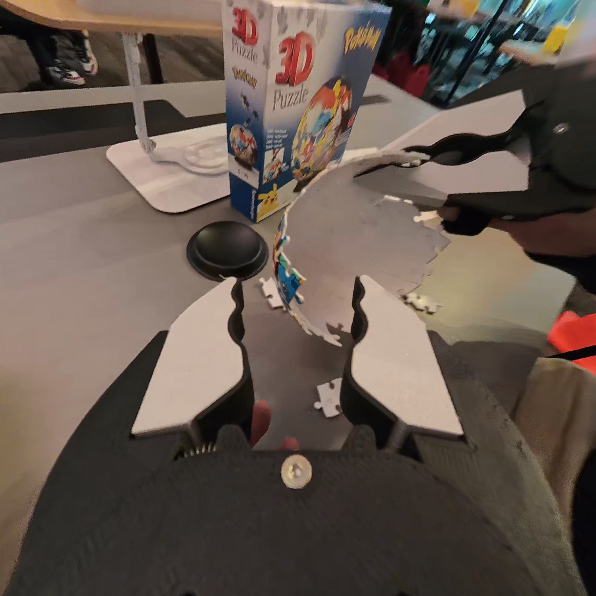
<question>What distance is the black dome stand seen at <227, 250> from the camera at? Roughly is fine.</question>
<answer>28 centimetres</answer>
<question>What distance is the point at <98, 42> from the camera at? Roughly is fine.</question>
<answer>221 centimetres</answer>
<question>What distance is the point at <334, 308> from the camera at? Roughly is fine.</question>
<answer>19 centimetres</answer>
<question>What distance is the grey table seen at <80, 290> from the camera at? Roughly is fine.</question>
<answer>23 centimetres</answer>
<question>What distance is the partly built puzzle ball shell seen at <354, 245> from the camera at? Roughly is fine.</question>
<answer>20 centimetres</answer>
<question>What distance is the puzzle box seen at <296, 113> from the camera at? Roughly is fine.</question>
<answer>25 centimetres</answer>
